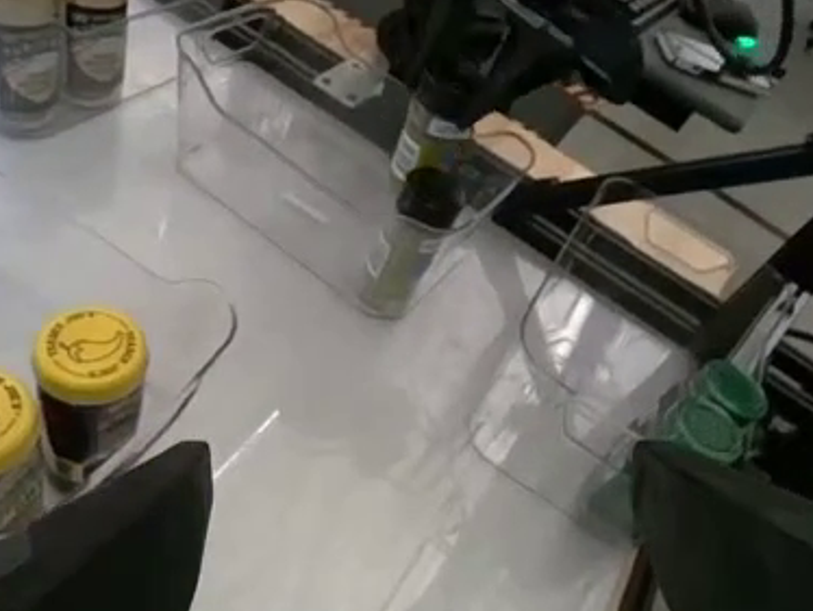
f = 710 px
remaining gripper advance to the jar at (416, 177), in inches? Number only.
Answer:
15.7
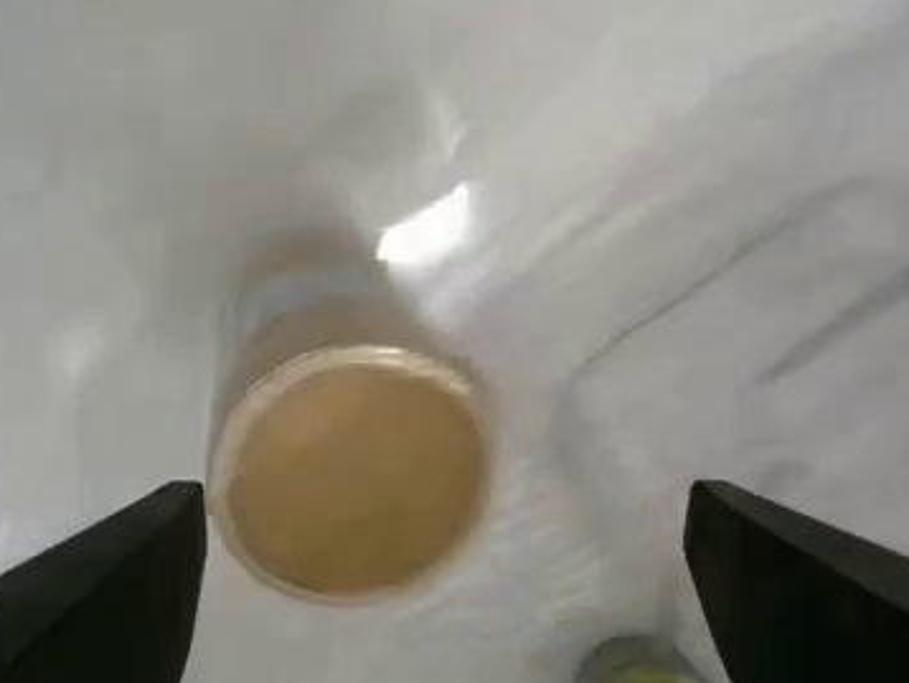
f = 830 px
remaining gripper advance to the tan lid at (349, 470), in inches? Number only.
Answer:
1.9
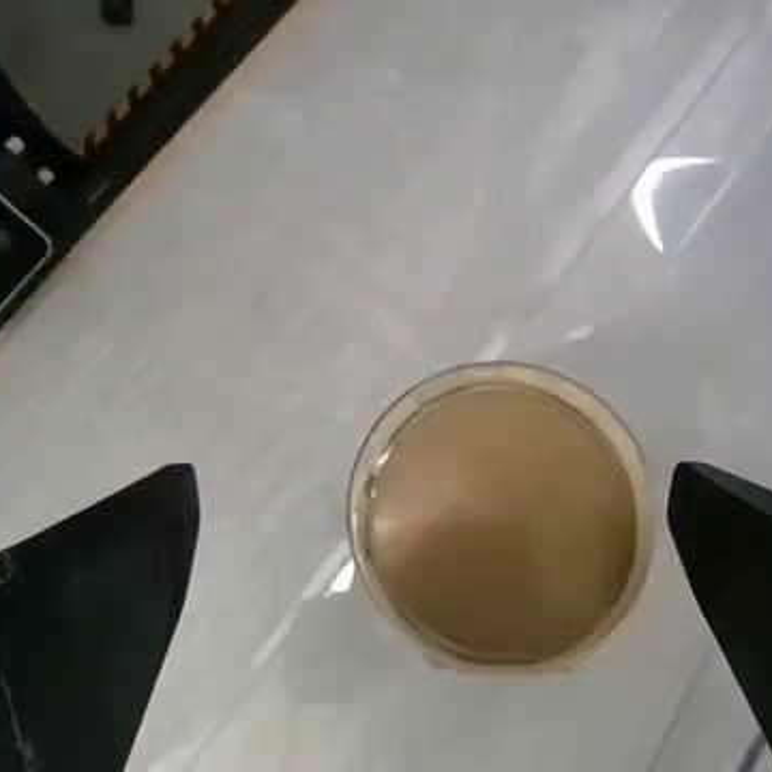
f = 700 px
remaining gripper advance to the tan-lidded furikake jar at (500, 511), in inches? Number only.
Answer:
0.9
